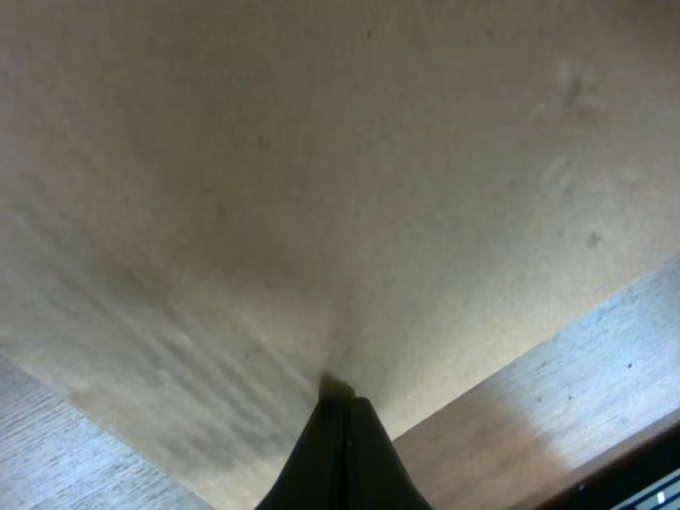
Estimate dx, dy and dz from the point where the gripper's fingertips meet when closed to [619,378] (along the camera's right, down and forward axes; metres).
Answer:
(0.170, 0.042, 0.180)

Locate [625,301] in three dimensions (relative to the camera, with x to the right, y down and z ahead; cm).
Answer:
(15.8, 2.5, 24.9)

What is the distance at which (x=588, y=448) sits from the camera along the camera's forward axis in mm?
296

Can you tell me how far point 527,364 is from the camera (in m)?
0.250

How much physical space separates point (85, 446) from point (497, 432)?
0.215 meters

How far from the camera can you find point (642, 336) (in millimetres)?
265

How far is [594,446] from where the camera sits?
29.7 centimetres

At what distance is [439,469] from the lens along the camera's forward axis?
267 mm

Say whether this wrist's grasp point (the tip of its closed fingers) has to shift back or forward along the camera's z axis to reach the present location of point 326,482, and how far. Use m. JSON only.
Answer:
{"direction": "back", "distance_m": 0.033}

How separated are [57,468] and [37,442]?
0.055 ft

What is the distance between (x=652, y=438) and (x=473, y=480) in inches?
5.42

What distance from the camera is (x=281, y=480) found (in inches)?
2.44

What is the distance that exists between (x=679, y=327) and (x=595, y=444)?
0.092 m

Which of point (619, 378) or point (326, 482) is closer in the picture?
point (326, 482)

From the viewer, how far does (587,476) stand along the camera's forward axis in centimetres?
31.0

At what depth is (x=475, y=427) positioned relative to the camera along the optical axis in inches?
10.23

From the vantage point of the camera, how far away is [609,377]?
0.892 ft

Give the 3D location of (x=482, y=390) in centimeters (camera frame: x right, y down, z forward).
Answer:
(7.8, 7.4, 24.9)

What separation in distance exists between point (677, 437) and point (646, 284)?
148 mm

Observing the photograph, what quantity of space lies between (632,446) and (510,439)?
0.351 ft

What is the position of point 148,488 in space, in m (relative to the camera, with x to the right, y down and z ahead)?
(-0.092, 0.112, 0.221)
